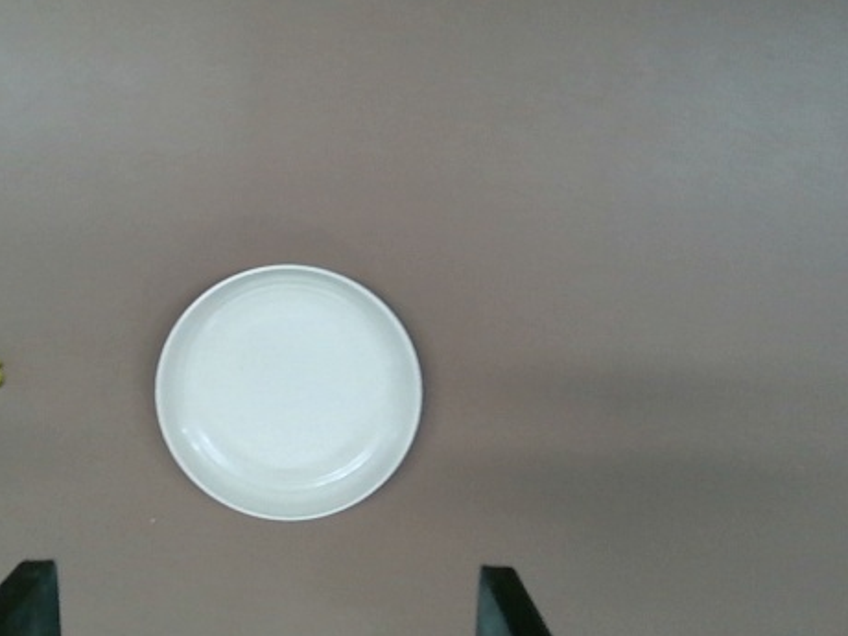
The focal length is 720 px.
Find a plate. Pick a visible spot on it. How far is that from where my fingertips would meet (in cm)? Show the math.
Where the fingertips would meet: pixel (274, 581), depth: about 16.4 cm
Plate: pixel (290, 388), depth: about 55.2 cm
Forward = object depth - fingertip depth = 55.2 - 16.4 = 38.8 cm
Right of the fingertips: about -1.3 cm
Down from the fingertips: about -0.9 cm
Straight-line distance = sqrt(forward^2 + right^2 + down^2) = sqrt(38.8^2 + (-1.3)^2 + (-0.9)^2) = 38.8 cm
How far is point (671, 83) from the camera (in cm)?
51.6
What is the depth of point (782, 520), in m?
0.570
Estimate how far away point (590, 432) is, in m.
0.561
